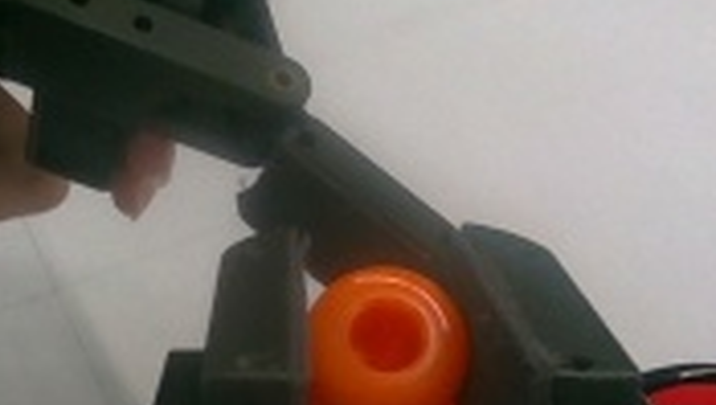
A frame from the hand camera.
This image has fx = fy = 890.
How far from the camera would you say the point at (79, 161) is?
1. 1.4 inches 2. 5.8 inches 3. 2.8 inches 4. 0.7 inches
2
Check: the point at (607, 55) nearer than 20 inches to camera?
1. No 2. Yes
2
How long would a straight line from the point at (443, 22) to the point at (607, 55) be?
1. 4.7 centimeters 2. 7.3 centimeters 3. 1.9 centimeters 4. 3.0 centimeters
2
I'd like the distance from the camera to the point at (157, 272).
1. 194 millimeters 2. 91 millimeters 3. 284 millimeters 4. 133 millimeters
3
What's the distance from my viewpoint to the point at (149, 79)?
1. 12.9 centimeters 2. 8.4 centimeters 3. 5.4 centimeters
1
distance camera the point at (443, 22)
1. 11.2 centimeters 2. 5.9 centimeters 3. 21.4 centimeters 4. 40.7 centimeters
4
